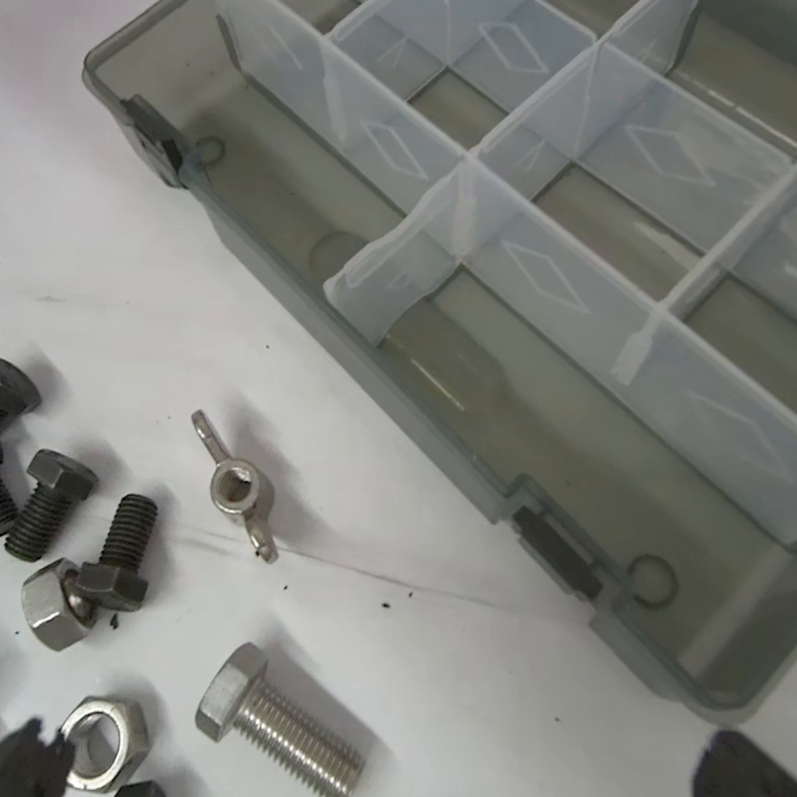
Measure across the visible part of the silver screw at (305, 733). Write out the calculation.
Real size ≈ 4.9 cm
Opposite edges: (213, 679), (363, 767)
Apparent size = √((363 − 213)² + (767 − 679)²) = 174 px
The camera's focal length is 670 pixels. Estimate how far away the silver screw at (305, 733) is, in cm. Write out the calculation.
Distance from the camera = focal length × real size ÷ apparent size = 670 × 4.9 ÷ 174 = 18.9 cm
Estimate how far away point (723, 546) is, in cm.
21.3
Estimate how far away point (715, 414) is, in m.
0.194
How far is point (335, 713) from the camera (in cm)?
20.9
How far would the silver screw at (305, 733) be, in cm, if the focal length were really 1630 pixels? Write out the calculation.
Distance from the camera = focal length × real size ÷ apparent size = 1630 × 4.9 ÷ 174 = 45.9 cm
